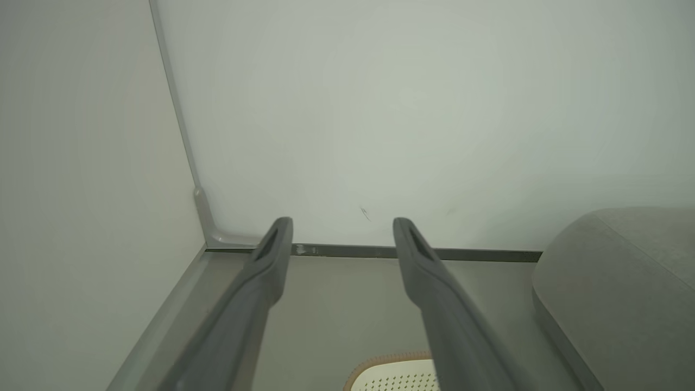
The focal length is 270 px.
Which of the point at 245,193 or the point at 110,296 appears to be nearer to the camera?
the point at 110,296

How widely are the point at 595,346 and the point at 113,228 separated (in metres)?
0.931

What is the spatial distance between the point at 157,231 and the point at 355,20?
2.183ft

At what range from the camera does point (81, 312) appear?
421 millimetres

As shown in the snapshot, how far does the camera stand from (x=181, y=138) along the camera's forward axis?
2.300 feet

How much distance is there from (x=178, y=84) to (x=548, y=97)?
936 mm

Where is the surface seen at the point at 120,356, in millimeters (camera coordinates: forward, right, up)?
(496, -447, -293)

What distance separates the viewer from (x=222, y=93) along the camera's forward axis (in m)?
0.671

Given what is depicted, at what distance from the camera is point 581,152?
0.699 metres

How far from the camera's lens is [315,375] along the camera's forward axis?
0.572 meters

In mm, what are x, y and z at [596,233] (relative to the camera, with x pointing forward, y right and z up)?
(505, 496, -51)

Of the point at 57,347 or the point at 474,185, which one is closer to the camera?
the point at 57,347

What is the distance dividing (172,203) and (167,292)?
222mm

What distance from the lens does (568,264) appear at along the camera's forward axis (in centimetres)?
54.3

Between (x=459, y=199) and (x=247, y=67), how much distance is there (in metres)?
0.681

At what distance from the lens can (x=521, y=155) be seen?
2.337 feet

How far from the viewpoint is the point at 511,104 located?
64.9 cm

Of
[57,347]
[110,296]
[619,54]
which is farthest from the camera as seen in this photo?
[619,54]

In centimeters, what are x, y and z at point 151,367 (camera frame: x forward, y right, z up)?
(56.7, -43.8, -35.6)

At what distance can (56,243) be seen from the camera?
1.258 feet

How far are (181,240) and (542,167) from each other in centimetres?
101.6

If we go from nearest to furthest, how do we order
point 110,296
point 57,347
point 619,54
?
point 57,347, point 110,296, point 619,54
